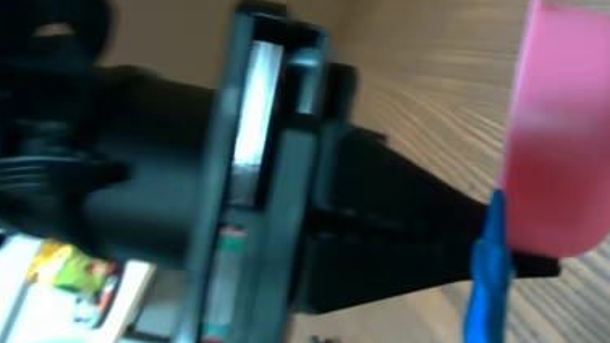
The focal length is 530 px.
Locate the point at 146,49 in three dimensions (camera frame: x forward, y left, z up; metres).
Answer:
(0.725, 0.201, 0.157)

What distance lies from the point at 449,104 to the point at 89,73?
33.6 centimetres

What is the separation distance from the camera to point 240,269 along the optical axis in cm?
13.2

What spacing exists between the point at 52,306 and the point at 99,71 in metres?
2.492

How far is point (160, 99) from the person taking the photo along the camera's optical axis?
153 millimetres

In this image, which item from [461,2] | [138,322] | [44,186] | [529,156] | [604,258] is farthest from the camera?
[138,322]

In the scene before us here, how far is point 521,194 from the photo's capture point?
0.400ft

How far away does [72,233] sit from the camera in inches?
6.01

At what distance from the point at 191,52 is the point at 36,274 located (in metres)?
1.858

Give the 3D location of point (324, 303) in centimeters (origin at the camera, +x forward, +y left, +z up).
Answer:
(13.1, -0.5, -3.3)

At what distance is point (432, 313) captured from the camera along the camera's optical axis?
357mm

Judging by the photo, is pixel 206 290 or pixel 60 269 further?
pixel 60 269

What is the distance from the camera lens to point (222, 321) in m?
0.133

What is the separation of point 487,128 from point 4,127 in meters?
0.316

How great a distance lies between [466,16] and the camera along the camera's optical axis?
0.469 metres

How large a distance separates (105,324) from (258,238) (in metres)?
2.199

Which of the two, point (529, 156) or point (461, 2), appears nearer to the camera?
point (529, 156)

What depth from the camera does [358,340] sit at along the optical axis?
426mm

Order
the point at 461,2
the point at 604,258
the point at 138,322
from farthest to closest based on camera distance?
the point at 138,322, the point at 461,2, the point at 604,258

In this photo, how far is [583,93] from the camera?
111 millimetres

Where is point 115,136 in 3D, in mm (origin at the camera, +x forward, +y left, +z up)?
(148, 49, 9)

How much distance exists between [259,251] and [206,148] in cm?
2.9

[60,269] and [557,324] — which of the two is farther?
[60,269]
